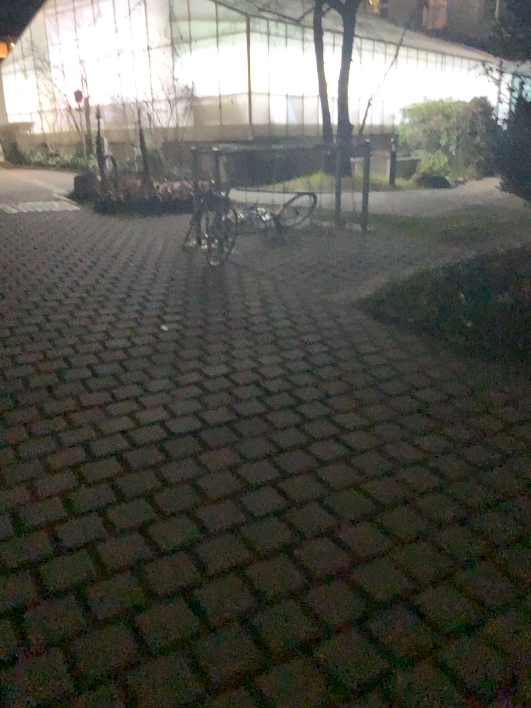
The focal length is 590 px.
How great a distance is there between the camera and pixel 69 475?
264 cm

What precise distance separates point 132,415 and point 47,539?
3.48 ft

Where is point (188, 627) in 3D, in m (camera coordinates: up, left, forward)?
(-0.87, 0.23, 1.82)

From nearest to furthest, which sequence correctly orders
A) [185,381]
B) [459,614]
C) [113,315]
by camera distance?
[459,614] → [185,381] → [113,315]

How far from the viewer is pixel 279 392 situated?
11.5 feet

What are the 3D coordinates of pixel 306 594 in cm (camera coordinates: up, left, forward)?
(-82, -14, 196)

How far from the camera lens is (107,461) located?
274cm

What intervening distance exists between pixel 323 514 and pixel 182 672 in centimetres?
89

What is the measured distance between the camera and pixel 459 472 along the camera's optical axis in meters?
2.69

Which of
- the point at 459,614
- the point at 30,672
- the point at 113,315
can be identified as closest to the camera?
the point at 30,672

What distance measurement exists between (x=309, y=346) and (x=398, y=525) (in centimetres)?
206

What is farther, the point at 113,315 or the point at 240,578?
the point at 113,315

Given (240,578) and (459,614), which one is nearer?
(459,614)

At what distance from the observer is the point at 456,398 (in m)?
3.45

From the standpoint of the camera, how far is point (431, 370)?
3826 millimetres

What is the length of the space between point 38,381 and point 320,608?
2413mm

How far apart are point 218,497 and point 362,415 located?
1.09m

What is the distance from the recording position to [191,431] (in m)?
3.04

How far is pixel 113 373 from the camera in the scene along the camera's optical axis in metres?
3.76

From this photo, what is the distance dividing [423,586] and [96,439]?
1705 millimetres

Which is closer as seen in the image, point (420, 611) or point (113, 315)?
point (420, 611)

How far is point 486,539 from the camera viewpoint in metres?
2.25

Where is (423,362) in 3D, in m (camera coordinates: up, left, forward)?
(-0.11, -1.06, 3.95)
